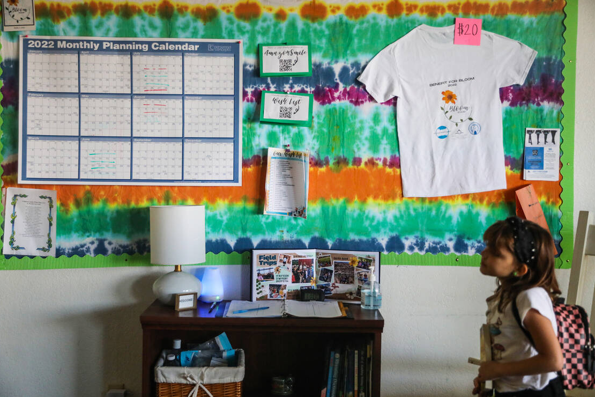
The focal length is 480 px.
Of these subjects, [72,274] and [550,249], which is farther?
[72,274]

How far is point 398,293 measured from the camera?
7.03 ft

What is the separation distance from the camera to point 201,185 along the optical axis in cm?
211

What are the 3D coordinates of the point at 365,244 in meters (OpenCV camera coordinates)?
(0.30, 0.20, 2.12)

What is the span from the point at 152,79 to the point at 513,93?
160cm

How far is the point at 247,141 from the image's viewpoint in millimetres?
2115

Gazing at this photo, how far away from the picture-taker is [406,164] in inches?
83.1

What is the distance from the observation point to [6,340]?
214cm

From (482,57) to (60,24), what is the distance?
1.86 metres

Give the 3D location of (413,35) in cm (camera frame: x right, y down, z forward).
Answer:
(51, -72, 211)

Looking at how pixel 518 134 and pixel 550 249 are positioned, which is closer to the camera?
pixel 550 249

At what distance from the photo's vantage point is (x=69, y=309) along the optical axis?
214 centimetres

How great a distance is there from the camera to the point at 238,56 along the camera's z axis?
210 cm

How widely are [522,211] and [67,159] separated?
6.58 ft

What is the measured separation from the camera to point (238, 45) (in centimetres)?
210

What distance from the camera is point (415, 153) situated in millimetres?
2110

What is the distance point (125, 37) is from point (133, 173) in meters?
0.60

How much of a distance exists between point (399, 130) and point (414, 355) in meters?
1.01

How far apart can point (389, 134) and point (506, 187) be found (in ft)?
1.86

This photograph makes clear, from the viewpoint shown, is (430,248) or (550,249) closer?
(550,249)

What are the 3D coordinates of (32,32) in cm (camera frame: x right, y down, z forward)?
(-116, -72, 210)
